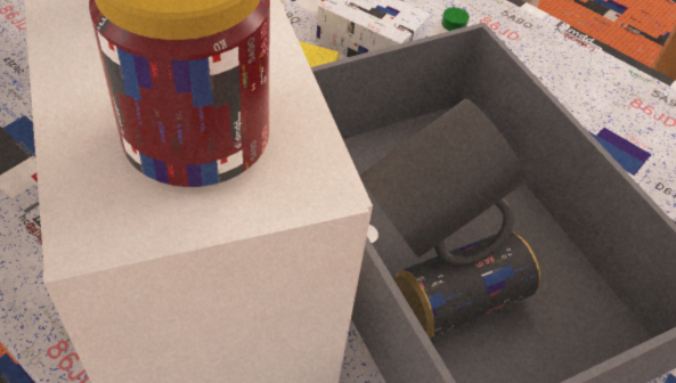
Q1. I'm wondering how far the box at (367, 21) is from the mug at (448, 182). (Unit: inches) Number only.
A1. 13.9

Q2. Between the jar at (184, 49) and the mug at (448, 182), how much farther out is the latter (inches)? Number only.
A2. 9.9

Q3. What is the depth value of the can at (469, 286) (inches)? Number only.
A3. 23.8

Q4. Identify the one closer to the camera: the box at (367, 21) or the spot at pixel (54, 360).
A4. spot at pixel (54, 360)

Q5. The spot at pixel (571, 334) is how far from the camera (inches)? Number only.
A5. 25.8

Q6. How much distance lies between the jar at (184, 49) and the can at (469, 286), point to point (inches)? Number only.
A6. 15.0

